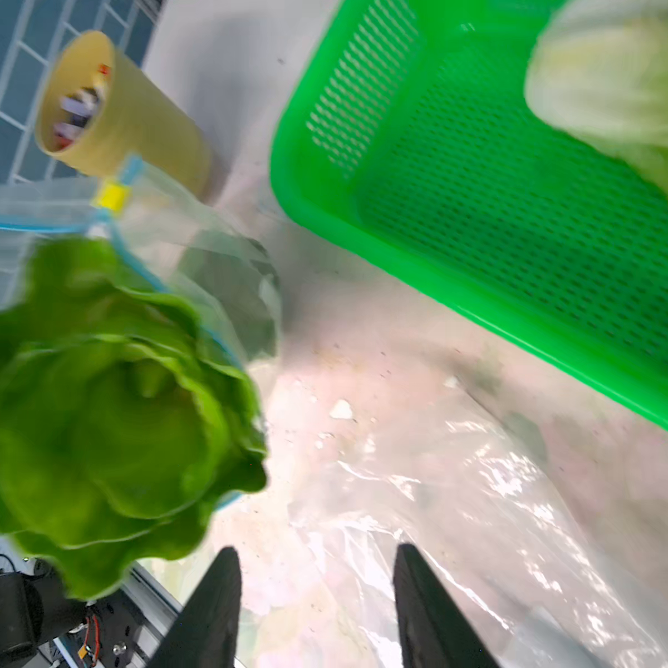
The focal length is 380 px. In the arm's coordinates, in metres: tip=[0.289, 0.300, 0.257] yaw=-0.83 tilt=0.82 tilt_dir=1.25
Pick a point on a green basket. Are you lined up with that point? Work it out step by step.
Green basket: at (419, 168)
Spot straight below the gripper: (445, 479)
Offset right in the picture: about -0.003 m
Offset up in the picture: about 0.255 m
Picture right, in the arm's axes = (cos(yaw), sin(yaw)) = (cos(-0.83), sin(-0.83)) = (0.675, -0.738)
Picture up, in the arm's axes = (-sin(yaw), cos(yaw)) = (0.738, 0.675)
Move = offset right * picture right + offset up * picture up = -0.003 * (0.675, -0.738) + 0.255 * (0.738, 0.675) = (0.186, 0.174) m
Goal = tip + move = (0.289, 0.300) + (0.186, 0.174) = (0.475, 0.474) m
Distance to move = sqrt(0.186^2 + 0.174^2) = 0.255 m
Lined up (within 0.02 m)? 0.255 >= 0.02, so no
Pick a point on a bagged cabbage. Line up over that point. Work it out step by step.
Bagged cabbage: at (103, 439)
Spot straight below the gripper: (445, 479)
Offset right in the picture: about -0.101 m
Offset up in the picture: about 0.027 m
Picture right, in the arm's axes = (cos(yaw), sin(yaw)) = (cos(-0.83), sin(-0.83)) = (0.675, -0.738)
Picture up, in the arm's axes = (-sin(yaw), cos(yaw)) = (0.738, 0.675)
Move = offset right * picture right + offset up * picture up = -0.101 * (0.675, -0.738) + 0.027 * (0.738, 0.675) = (-0.048, 0.093) m
Goal = tip + move = (0.289, 0.300) + (-0.048, 0.093) = (0.241, 0.393) m
Distance to move = sqrt((-0.048)^2 + 0.093^2) = 0.105 m
Already lined up (within 0.02 m)? 0.105 >= 0.02, so no
